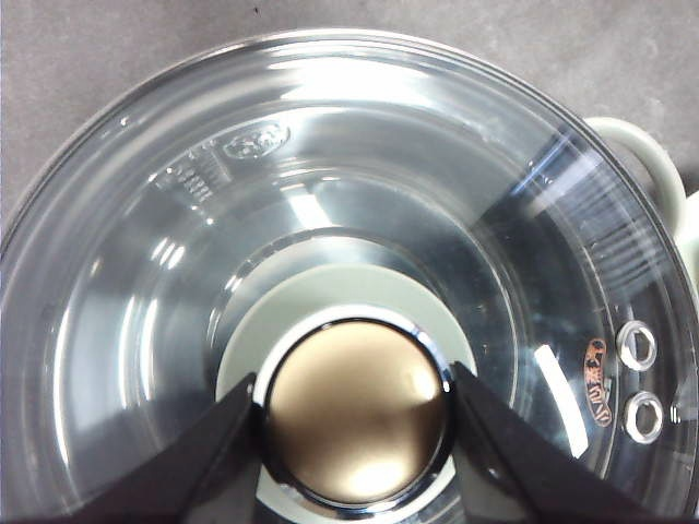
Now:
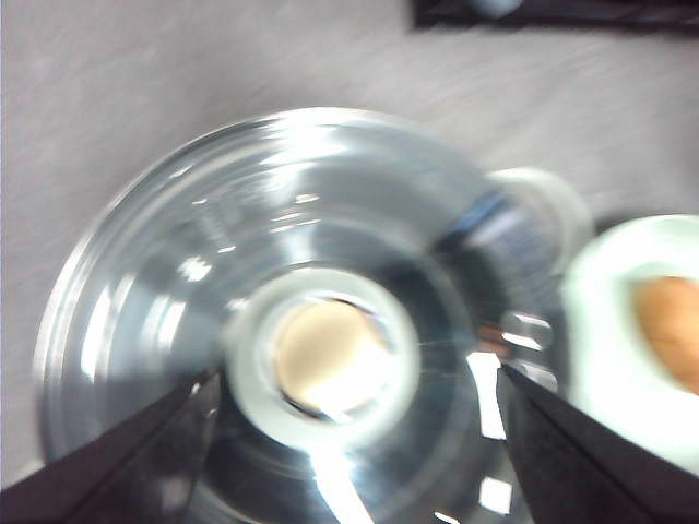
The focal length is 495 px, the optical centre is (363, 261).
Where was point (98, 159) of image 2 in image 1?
[60, 95]
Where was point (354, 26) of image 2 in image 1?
out of view
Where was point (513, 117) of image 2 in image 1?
[574, 42]
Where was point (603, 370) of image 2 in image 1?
hidden
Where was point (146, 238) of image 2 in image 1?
[100, 212]
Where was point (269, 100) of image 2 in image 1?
[269, 19]
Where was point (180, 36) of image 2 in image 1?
out of view
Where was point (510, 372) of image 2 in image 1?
on the gripper
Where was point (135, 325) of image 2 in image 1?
[97, 322]
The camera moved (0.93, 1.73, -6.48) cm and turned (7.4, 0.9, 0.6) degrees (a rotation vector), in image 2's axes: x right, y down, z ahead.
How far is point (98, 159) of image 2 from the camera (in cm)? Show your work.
Match in image 1: (60, 95)
Lens distortion: small
Without the rotation = (60, 95) rotated by (-7.4, -0.9, -0.6) degrees = (58, 165)
Disparity in x = 58 - 98 = -40 px
Pixels from centre = 58 - 363 = -305 px
Depth = (focal length * move right - pixels from centre * move ahead) / disparity = (495 * 0.93 - (-305) * (-6.48)) / (-40) = (460.35 - 1976.4) / (-40) = -1516.05 / (-40) = 37.9 cm
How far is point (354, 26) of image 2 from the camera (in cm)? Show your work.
Match in image 1: out of view, so can't triangulate
Depth by eye ≈ 42.5 cm
